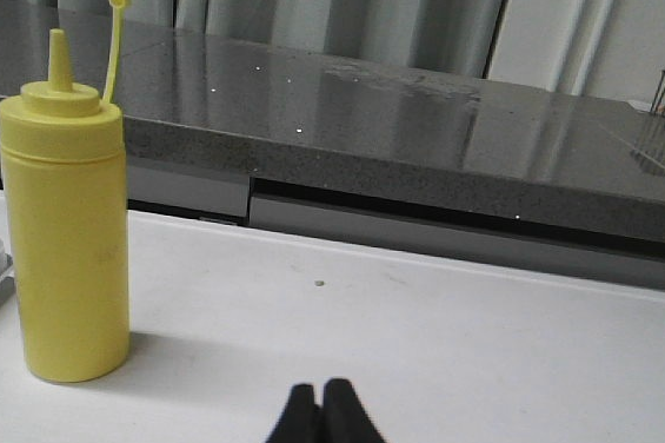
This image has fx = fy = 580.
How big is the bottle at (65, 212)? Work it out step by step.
Real size: about 19.8 cm
Endpoints: (54, 29), (77, 381)
Size in the image = sqrt((77 - 54)^2 + (381 - 29)^2) = 353 px
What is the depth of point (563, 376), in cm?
44.2
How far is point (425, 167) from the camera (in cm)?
54.4
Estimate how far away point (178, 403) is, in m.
0.357
